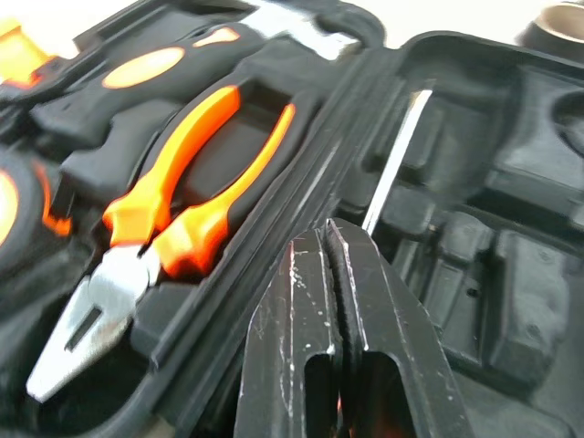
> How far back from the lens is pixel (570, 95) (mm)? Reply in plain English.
Pixel (570, 95) appears at a camera distance of 164mm.
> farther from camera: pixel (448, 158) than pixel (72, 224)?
yes
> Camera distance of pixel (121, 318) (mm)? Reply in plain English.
Pixel (121, 318) appears at a camera distance of 107mm.
